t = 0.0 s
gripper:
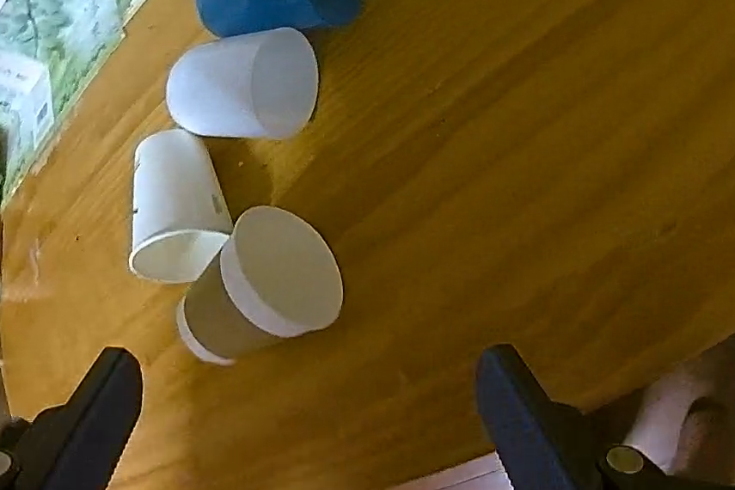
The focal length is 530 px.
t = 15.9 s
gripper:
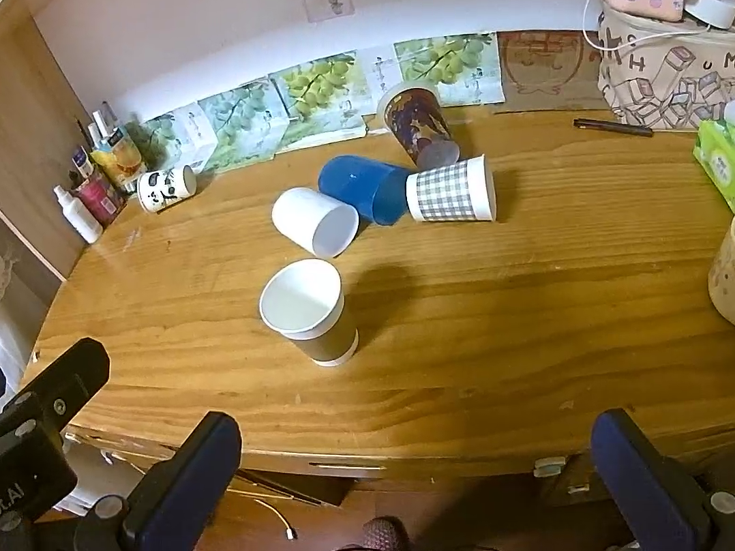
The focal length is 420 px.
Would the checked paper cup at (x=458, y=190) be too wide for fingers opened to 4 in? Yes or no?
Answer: No.
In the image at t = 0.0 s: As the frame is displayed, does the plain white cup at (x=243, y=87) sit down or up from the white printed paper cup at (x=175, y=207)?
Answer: Up.
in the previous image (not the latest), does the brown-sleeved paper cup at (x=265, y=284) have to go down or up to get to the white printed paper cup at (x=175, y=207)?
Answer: Up.
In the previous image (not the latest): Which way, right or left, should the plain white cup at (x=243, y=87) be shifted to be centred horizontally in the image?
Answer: Right.
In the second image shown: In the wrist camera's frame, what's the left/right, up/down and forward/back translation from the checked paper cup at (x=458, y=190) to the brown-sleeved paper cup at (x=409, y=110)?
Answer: 2.0 in left; 4.9 in up; 3.2 in forward.
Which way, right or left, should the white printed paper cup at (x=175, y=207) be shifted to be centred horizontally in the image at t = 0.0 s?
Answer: Right.
